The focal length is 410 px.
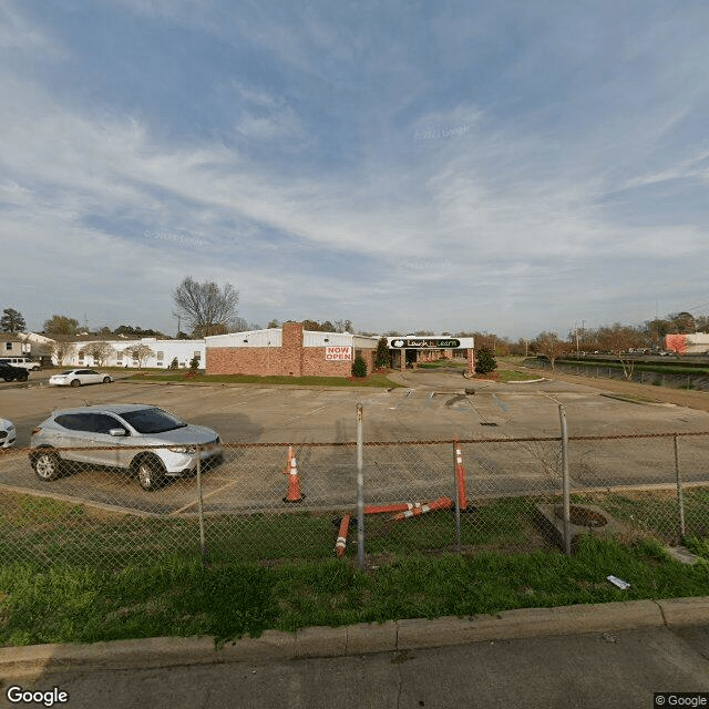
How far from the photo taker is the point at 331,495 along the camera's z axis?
7.42 m

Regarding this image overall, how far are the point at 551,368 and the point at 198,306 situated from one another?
197ft

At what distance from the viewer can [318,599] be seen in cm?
389

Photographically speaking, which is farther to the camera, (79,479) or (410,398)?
(410,398)

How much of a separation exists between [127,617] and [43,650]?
611 mm

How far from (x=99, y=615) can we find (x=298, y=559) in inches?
78.8

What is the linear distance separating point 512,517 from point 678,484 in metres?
2.21

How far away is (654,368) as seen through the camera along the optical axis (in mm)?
44469

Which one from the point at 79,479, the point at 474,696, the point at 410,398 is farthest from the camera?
the point at 410,398

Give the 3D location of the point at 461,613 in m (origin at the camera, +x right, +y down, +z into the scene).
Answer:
(0.97, 2.34, 3.66)

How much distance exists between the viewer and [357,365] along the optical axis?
3466cm

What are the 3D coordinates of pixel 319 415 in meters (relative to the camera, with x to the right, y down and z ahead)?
(-1.51, 2.66, 17.52)

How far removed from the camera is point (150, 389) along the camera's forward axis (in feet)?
96.7

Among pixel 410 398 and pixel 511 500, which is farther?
pixel 410 398

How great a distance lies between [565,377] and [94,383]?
143 ft

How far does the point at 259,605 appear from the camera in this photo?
379 cm

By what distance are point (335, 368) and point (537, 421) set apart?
21.3 metres

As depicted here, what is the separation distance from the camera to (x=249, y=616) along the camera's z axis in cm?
362

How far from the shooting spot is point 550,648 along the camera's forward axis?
3.47m

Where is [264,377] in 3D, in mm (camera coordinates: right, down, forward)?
(-7990, 2010, 35875)

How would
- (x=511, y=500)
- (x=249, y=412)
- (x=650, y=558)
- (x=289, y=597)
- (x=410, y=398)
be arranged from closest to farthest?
(x=289, y=597) < (x=650, y=558) < (x=511, y=500) < (x=249, y=412) < (x=410, y=398)

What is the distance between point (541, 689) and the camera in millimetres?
3064
